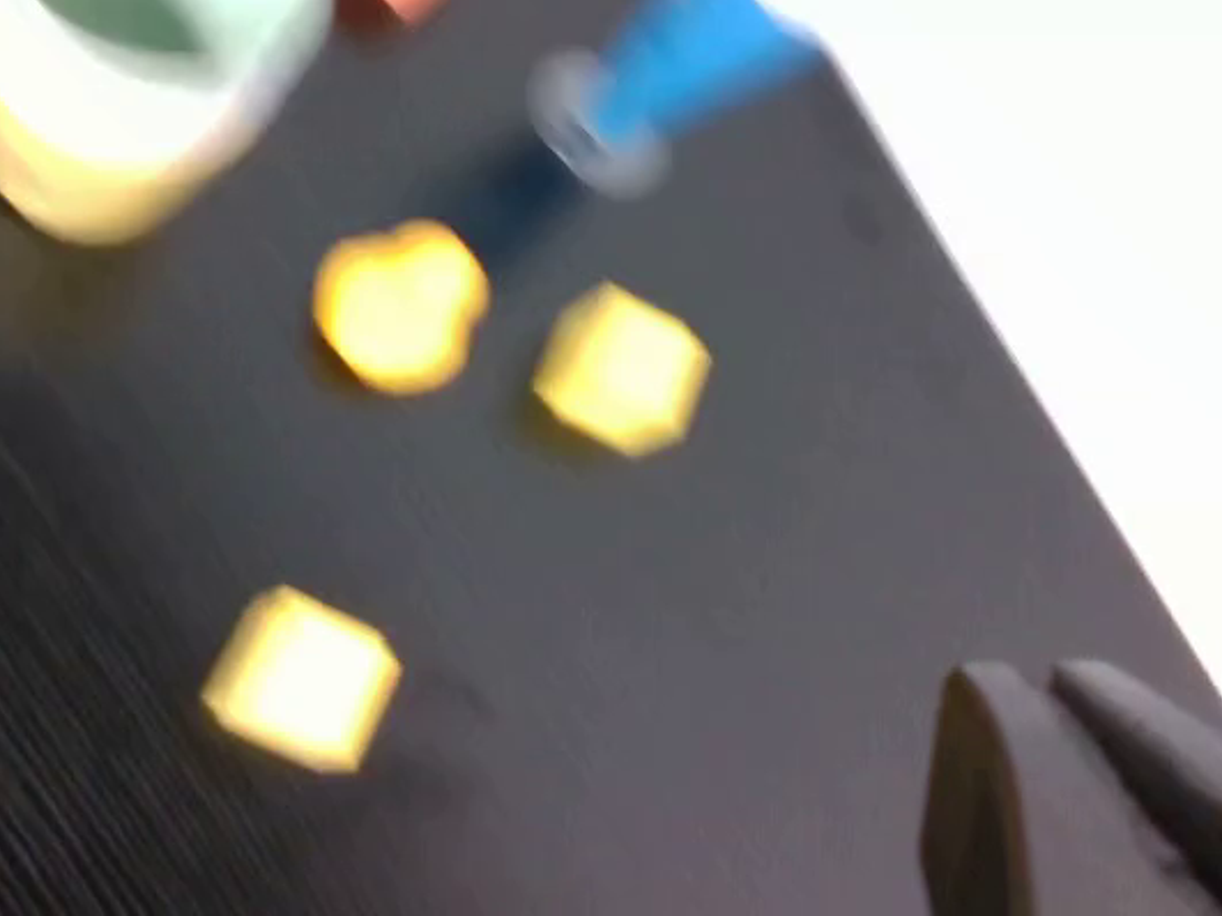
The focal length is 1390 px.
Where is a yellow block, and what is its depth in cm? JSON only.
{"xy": [300, 684], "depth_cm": 41.1}
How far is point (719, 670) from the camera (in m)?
0.518
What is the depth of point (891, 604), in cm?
56.7
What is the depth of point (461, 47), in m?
0.552
